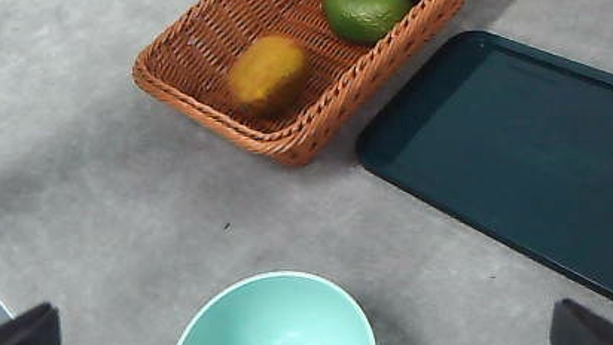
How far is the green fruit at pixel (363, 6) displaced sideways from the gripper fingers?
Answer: 4.7 cm to the right
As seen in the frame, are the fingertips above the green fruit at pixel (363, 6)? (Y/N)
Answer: N
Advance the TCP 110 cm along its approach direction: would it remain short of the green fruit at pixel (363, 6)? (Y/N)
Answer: N
